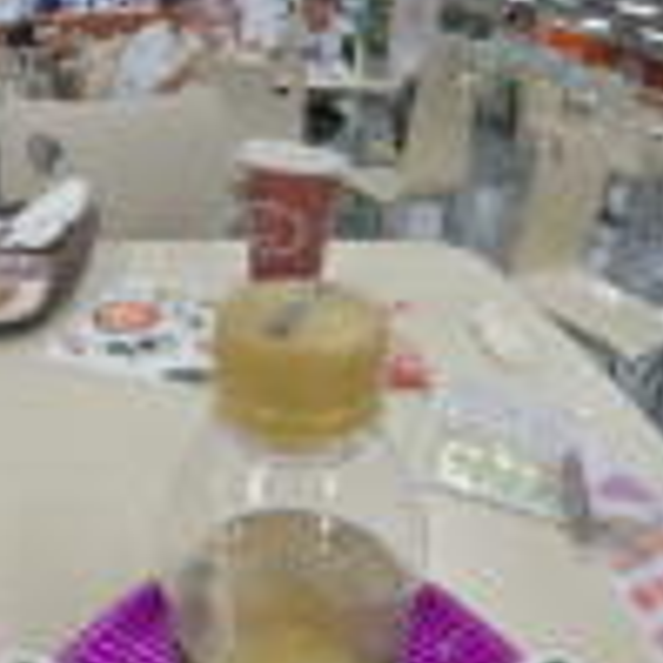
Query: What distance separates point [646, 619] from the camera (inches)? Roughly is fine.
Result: 10in.
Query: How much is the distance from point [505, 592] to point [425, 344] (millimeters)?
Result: 242mm.
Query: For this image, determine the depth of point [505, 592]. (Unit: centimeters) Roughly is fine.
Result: 26cm.
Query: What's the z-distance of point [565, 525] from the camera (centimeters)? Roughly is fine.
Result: 31cm.
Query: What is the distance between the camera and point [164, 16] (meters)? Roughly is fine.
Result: 2.11m.
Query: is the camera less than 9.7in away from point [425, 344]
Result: No.
